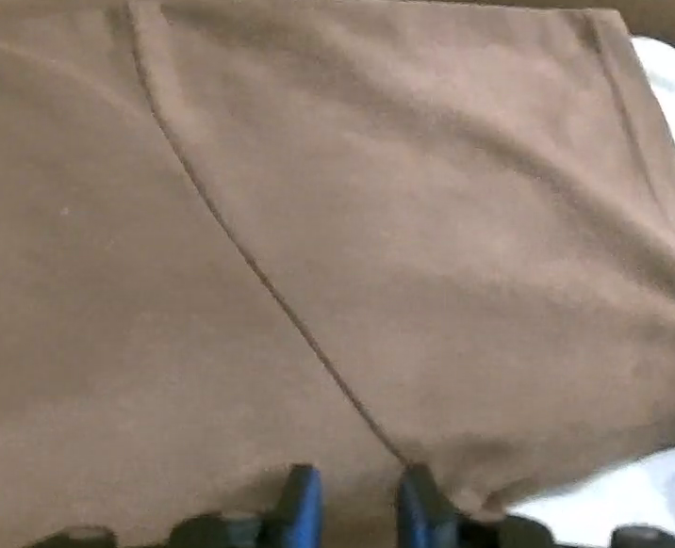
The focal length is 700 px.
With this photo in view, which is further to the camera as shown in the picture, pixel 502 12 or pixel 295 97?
pixel 502 12

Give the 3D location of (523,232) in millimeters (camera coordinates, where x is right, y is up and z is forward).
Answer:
(60, 14, 217)

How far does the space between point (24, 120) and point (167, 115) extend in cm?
4.8

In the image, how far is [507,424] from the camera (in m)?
0.176

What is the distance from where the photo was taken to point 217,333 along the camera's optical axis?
0.574 feet

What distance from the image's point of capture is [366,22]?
0.270m

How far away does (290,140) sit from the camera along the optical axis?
0.223 metres

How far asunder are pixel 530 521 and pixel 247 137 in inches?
6.25

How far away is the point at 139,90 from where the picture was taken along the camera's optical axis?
224 millimetres

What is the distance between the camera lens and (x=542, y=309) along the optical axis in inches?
7.87

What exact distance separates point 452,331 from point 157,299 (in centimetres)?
8.1

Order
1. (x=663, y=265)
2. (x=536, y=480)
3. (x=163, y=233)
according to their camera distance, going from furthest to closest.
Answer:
1. (x=663, y=265)
2. (x=163, y=233)
3. (x=536, y=480)

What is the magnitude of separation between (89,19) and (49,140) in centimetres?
6.6

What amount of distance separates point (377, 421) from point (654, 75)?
0.203 m

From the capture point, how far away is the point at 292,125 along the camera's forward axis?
8.96 inches

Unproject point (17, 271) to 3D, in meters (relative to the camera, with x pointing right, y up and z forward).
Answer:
(-0.087, 0.001, 0.175)

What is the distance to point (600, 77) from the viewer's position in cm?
26.6

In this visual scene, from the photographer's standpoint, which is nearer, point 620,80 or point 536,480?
point 536,480

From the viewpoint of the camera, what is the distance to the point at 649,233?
0.224 metres

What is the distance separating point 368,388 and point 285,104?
0.358ft

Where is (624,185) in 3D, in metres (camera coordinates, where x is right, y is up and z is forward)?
(0.105, 0.033, 0.237)

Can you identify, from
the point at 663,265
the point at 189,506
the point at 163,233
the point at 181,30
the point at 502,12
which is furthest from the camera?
the point at 502,12

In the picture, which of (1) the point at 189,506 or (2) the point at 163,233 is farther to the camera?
(2) the point at 163,233
